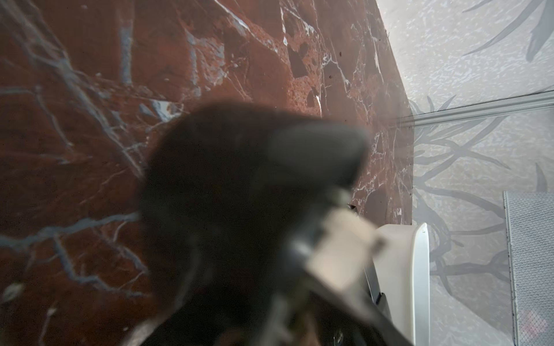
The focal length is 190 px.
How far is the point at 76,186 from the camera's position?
7.4 cm

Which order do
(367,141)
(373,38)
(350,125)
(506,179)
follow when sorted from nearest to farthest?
(350,125)
(367,141)
(373,38)
(506,179)

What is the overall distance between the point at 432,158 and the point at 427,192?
116mm

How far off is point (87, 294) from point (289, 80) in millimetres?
174

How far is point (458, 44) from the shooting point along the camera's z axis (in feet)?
1.505

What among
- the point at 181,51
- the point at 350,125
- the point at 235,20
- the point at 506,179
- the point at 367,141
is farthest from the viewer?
the point at 506,179

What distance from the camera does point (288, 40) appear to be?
16.9 centimetres

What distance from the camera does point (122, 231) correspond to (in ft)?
0.275

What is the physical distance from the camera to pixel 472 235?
0.577 meters

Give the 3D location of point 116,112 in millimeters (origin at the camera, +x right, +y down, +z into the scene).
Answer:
(-68, -24, 83)

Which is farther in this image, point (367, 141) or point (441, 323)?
point (441, 323)

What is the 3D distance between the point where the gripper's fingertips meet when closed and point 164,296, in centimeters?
5.4

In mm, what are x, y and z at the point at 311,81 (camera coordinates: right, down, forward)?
(35, -85, 196)

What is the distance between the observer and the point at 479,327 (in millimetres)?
524

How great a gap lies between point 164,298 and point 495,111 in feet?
2.954

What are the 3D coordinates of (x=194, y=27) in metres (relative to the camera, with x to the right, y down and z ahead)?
(-0.045, -0.075, 0.108)

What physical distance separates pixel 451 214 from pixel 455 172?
13.1 centimetres

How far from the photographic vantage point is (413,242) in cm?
24.8

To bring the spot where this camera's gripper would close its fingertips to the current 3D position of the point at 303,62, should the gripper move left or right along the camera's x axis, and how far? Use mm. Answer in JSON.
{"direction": "right", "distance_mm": 27}

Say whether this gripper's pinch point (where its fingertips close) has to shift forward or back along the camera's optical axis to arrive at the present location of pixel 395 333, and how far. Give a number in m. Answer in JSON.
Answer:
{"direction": "back", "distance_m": 0.036}

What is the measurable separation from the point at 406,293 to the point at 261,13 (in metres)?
0.315

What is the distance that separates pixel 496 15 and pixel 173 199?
656mm

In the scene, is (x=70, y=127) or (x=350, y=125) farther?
(x=350, y=125)

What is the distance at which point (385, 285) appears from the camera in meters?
0.255

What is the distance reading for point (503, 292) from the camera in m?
0.514

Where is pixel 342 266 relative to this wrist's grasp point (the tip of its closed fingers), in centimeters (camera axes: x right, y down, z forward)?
(3.4, -0.7, 0.2)

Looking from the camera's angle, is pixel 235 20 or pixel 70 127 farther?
pixel 235 20
